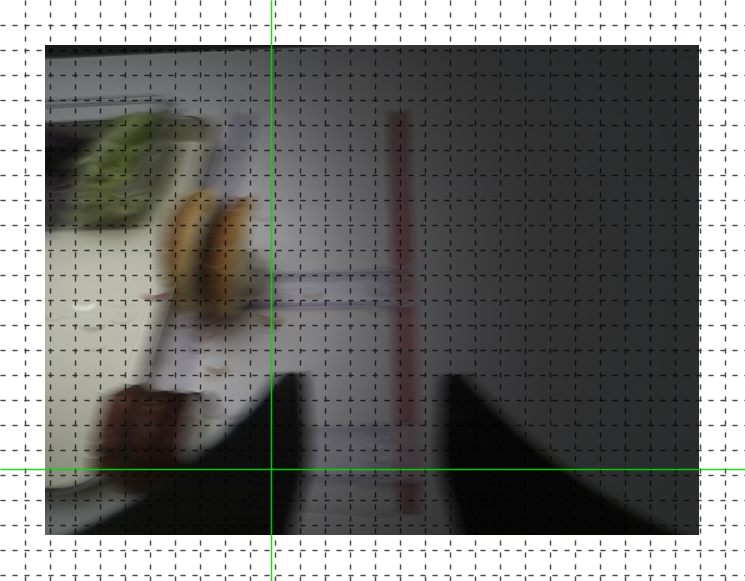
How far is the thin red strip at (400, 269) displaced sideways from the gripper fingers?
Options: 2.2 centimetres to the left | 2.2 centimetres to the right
2.2 centimetres to the right
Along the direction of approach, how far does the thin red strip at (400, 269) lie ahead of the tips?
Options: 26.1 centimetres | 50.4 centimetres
26.1 centimetres
